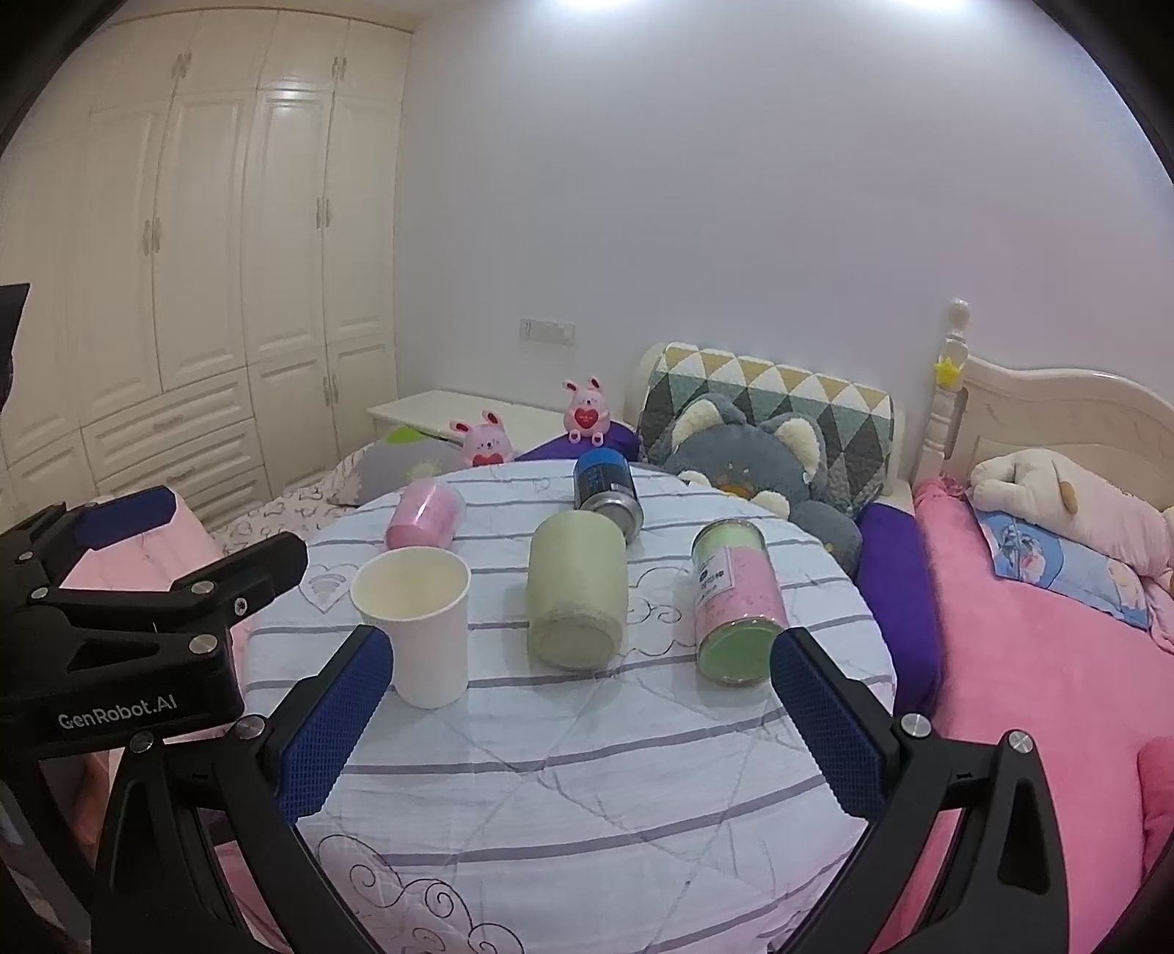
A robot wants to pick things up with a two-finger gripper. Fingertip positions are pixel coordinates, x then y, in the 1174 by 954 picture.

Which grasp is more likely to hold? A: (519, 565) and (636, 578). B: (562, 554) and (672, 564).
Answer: A

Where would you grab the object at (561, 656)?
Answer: [[514, 583], [639, 589]]

